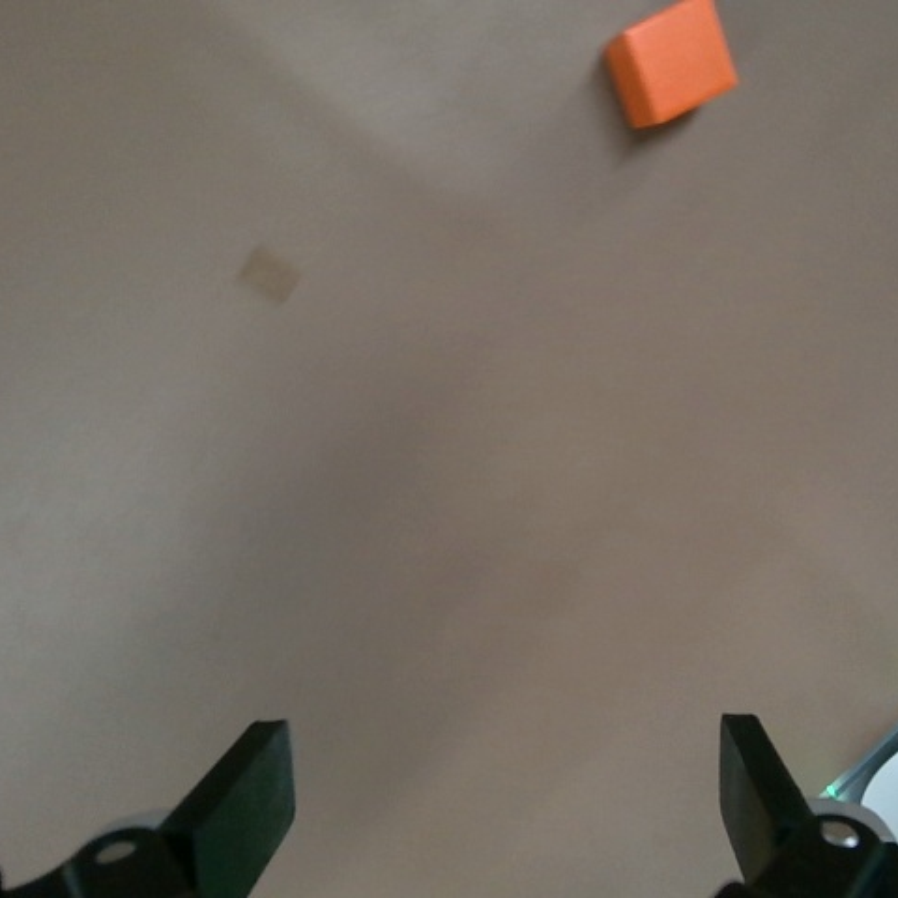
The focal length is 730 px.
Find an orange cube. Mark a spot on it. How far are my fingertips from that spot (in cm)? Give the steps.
Where the fingertips would meet: pixel (510, 731), depth ≈ 16.4 cm
Orange cube: pixel (668, 60), depth ≈ 38.3 cm
Forward = object depth - fingertip depth = 38.3 - 16.4 = 21.9 cm
Right of the fingertips ≈ 7.0 cm
Down from the fingertips ≈ -27.3 cm
Straight-line distance = √(forward² + right² + down²) = √(21.9² + 7.0² + (-27.3)²) = 35.7 cm
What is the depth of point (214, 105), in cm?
38.8
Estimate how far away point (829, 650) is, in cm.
60.9
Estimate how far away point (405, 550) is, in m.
0.500
